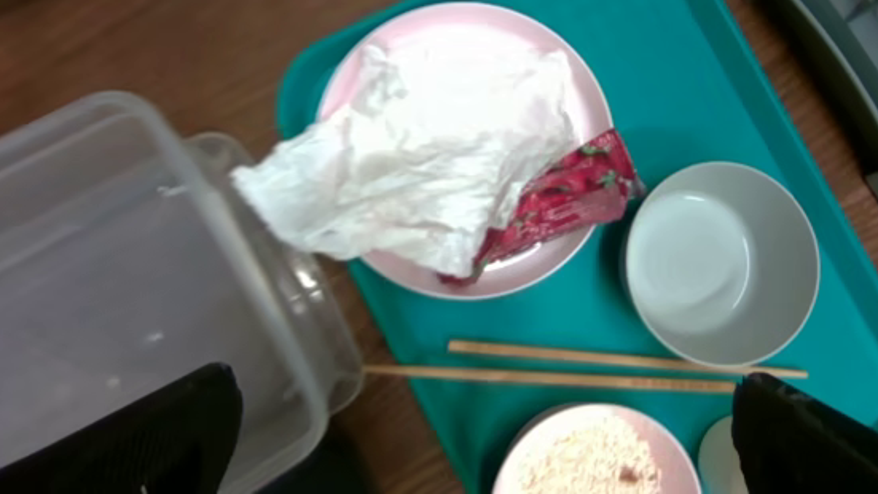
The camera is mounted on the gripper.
Tell me which is farther from the gripper's fingertips, the pink bowl @ x=496, y=24 or the crinkled red wrapper. Answer: the pink bowl
Which way do you shift the gripper sideways to narrow the gap between it and the white napkin @ x=400, y=176? Answer: left
Would the fingertips end up beyond the white napkin @ x=400, y=176 if the gripper moved forward exactly 200 millimetres? Reply YES or NO. Answer: NO
Looking from the pink bowl @ x=496, y=24 in the image, is the white napkin @ x=400, y=176 up or down? Answer: down
